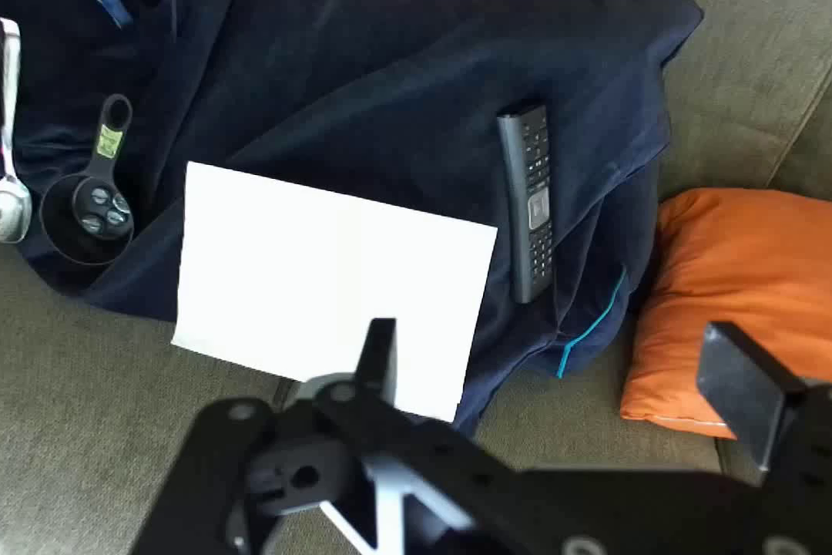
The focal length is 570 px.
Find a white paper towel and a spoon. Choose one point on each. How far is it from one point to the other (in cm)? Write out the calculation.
White paper towel: at (335, 270), depth ≈ 50.4 cm
Spoon: at (9, 139), depth ≈ 53.4 cm
Difference in the image plane ≈ 33.6 cm
Depth difference = 53.4 - 50.4 = 3.0 cm
Total distance = √(difference in the image plane² + depth difference²) = √(33.6² + 3.0²) = 33.7 cm
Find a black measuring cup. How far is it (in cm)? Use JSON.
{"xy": [88, 216], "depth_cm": 54.3}
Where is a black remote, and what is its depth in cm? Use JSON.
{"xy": [528, 203], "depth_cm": 51.0}
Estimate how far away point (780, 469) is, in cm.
8.7
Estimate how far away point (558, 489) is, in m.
0.086
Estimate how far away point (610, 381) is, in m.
0.689
